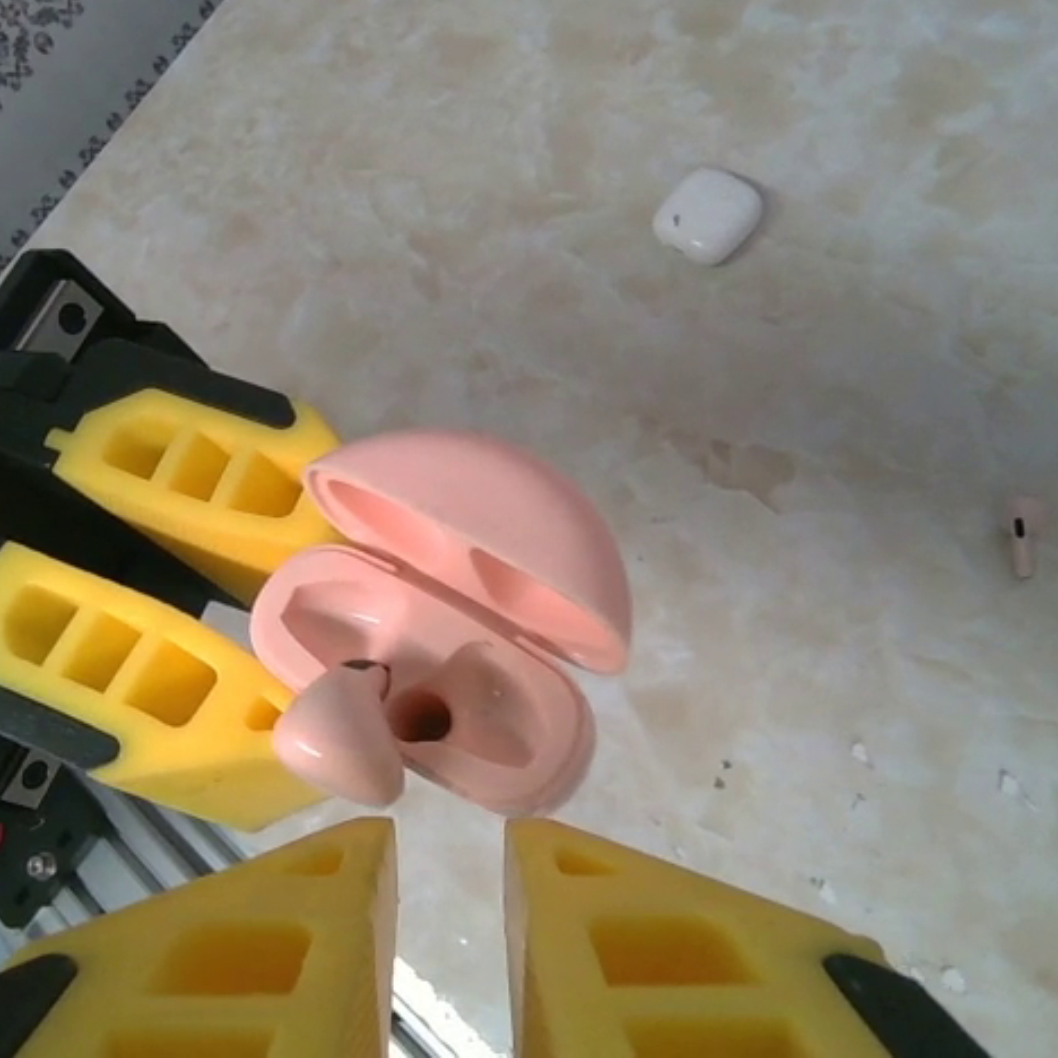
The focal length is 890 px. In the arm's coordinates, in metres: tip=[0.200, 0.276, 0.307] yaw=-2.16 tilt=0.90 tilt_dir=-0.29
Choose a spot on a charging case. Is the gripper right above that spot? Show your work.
Charging case: at (525, 731)
Going straight down, the gripper lands at: (702, 881)
Gap right in the image ≈ 0.004 m
Gap up in the image ≈ 0.016 m
Image right, in the arm's axes = (cos(yaw), sin(yaw)) = (cos(-2.16), sin(-2.16)) = (-0.556, -0.831)
Image up, in the arm's axes = (-sin(yaw), cos(yaw)) = (0.831, -0.556)
Move = gap right × image right + gap up × image up = 0.004 × (-0.556, -0.831) + 0.016 × (0.831, -0.556) = (0.011, -0.012) m
Goal = tip + move = (0.200, 0.276) + (0.011, -0.012) = (0.211, 0.264) m
Distance to move = √(0.011² + (-0.012)²) = 0.016 m
Lined up (within 0.02 m)? 0.016 < 0.02, so yes
